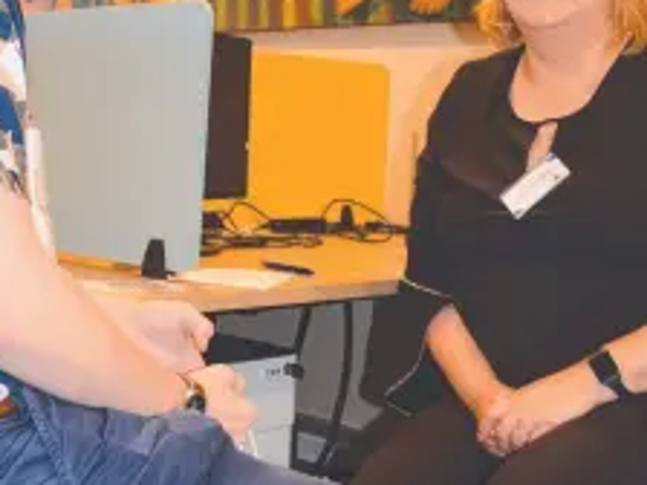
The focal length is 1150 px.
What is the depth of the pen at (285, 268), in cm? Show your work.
Edge pixels: (262, 263), (313, 273)
Physical span across the line of sight ≈ 8.3 cm
Span in pixels = √((313 - 262)² + (273 - 263)²) = 52 px
Depth = focal length · physical span / span in pixels = 1150 · 8.3 / 52 = 183.6 cm
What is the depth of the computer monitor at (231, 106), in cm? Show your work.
Edge pixels: (231, 34), (224, 200)
Physical span across the line of sight ≈ 34.4 cm
Span in pixels = √((231 - 224)² + (200 - 34)²) = 166 px
Depth = focal length · physical span / span in pixels = 1150 · 34.4 / 166 = 238.3 cm
